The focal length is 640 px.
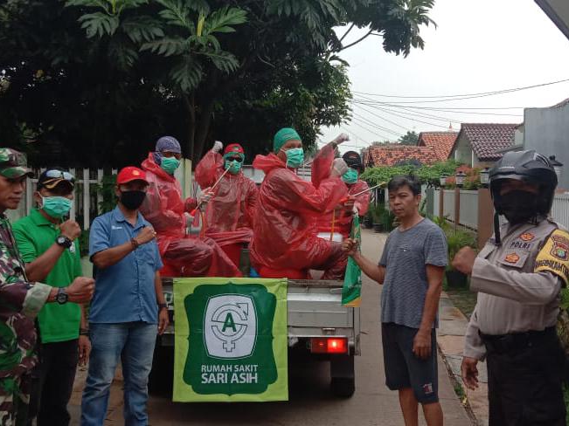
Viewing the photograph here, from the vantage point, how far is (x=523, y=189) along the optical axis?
290cm

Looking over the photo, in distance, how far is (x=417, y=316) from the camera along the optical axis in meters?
3.75

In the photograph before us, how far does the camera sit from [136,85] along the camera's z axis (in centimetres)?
1032

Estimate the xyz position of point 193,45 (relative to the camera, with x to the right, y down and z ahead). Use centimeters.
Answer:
(-113, -208, 796)

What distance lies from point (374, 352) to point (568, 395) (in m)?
2.32

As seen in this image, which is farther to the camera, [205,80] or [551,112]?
[551,112]

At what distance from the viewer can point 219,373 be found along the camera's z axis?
4.68m

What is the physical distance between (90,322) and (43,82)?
7127 mm

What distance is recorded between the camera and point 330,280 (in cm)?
484

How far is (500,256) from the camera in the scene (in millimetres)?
2976

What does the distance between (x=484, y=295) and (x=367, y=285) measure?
32.0ft

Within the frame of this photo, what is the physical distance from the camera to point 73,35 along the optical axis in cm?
843

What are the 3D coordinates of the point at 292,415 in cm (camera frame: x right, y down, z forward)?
(6, 161, 512)

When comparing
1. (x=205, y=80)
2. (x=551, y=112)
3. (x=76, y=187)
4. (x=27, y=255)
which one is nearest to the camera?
(x=27, y=255)

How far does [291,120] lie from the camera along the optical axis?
13.5 m

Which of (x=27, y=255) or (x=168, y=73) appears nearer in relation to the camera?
(x=27, y=255)

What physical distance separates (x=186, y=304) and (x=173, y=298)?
111 millimetres

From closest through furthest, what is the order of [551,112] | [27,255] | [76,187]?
[27,255], [76,187], [551,112]

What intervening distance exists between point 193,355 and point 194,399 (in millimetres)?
324

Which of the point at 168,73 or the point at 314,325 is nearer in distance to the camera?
the point at 314,325

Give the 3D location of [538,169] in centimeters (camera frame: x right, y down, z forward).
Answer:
(111, -19, 282)

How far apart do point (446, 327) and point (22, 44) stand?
6.79 meters

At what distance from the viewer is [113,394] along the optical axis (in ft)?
18.5
